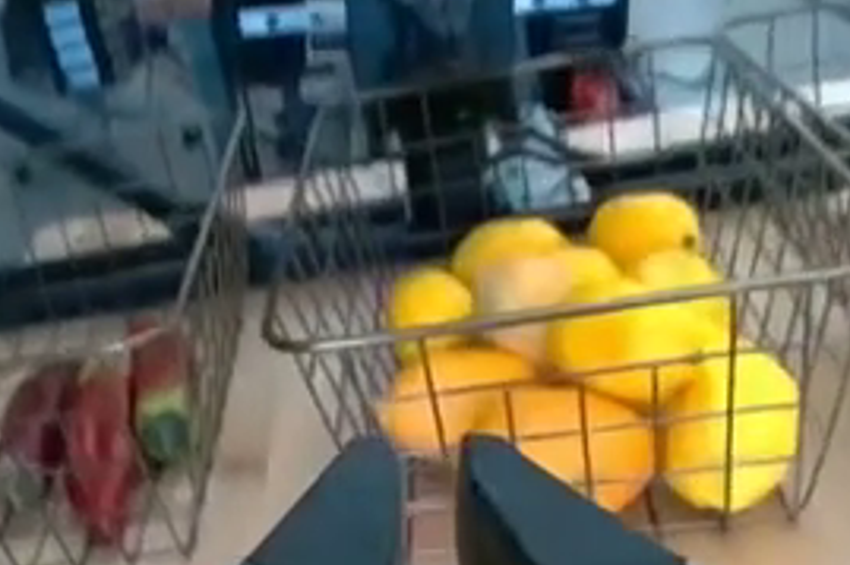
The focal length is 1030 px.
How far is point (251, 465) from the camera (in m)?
0.504
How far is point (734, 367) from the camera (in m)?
0.351
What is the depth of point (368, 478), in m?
0.093
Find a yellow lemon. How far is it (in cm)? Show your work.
Pixel: (731, 415)
Opposite edges: (665, 427), (797, 427)
Apparent size = 797 - 665 = 132 px
Physical size ~ 4.7 cm
Depth = focal length * physical size / apparent size = 1030 * 4.7 / 132 = 36.7 cm
